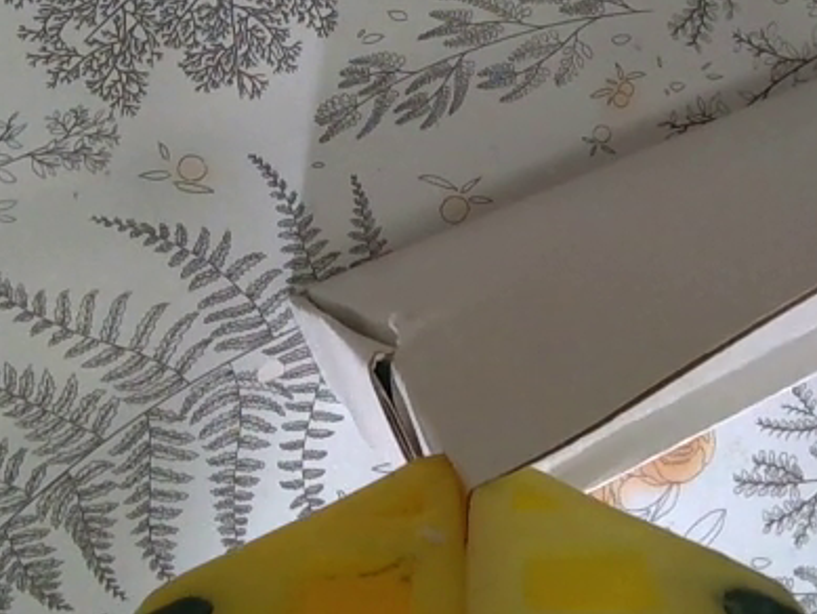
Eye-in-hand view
How far sideways must you move the gripper to be aligned with the box at (x=719, y=265)? Answer in centimetres. Answer: Right: 3.8cm
How far in front of the tool tip does the box at (x=719, y=265) sit along the approach axis, ignoring sideways offset? Answer in centimetres. Answer: Approx. 3.5cm
